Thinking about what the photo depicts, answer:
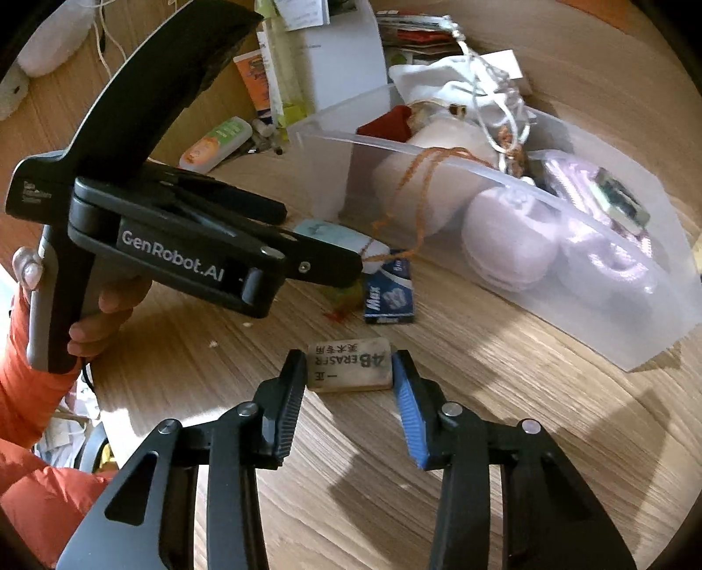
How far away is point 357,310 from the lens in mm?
147

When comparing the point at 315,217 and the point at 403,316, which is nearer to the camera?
the point at 403,316

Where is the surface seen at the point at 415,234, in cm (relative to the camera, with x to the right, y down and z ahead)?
(3.9, -3.2, 14.9)

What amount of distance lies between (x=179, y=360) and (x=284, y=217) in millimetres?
127

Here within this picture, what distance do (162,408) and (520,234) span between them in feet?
0.694

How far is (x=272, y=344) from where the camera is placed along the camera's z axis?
0.462ft

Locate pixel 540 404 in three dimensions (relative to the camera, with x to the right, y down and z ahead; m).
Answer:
(0.096, 0.057, 0.099)

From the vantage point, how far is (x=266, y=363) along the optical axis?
135mm

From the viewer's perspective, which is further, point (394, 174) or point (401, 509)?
point (394, 174)

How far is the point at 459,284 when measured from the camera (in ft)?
0.484

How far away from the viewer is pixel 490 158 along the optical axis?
12.9cm

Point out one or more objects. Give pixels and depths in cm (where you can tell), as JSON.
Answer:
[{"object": "clear plastic bin", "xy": [570, 307]}, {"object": "blue Max box", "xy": [390, 293], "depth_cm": 14.3}, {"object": "pale blue tube", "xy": [324, 232], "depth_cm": 16.6}]

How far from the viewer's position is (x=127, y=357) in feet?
0.477

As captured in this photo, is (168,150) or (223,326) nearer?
(223,326)

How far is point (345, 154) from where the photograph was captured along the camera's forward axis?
0.422 feet

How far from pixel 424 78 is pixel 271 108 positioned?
258 mm

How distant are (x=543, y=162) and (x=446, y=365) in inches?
6.00

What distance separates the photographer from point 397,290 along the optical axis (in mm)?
143
